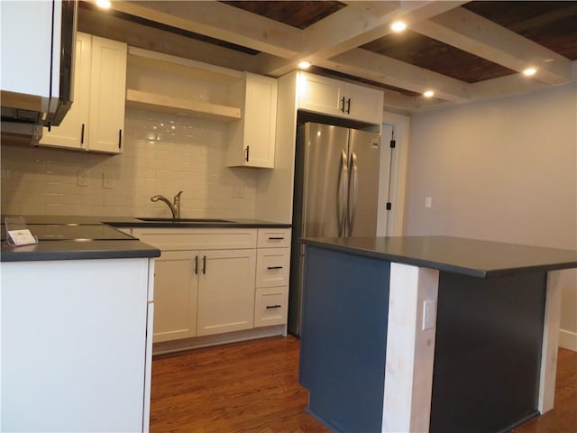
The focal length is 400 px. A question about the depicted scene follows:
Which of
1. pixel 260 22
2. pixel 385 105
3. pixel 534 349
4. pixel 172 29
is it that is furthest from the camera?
pixel 385 105

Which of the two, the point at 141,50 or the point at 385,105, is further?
the point at 385,105

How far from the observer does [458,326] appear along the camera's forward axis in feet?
5.70

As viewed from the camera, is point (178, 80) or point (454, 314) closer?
point (454, 314)

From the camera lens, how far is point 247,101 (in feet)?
11.0

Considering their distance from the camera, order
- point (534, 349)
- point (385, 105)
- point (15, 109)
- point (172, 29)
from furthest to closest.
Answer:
point (385, 105), point (172, 29), point (534, 349), point (15, 109)

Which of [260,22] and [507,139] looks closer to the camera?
[260,22]

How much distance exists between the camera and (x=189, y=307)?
286 centimetres

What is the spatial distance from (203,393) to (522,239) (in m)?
3.04

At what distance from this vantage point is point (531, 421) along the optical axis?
2113mm

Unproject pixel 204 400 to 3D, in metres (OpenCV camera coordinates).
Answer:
(-0.46, 1.01, 2.19)

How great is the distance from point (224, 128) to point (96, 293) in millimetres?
2544

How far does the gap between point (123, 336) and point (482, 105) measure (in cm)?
395

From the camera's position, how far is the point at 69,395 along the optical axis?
4.20 feet

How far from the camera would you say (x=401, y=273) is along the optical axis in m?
1.58

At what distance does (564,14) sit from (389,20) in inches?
49.4

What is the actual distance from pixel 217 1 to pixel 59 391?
2.31 meters

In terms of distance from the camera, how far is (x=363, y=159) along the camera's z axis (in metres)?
3.52

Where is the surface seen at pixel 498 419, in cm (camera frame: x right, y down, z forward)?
(104, 101, 198)

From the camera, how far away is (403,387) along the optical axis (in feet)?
5.10

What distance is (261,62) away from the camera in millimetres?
3561

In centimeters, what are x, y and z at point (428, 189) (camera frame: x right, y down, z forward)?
(157, -30, 446)

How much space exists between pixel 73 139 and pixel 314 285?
192cm
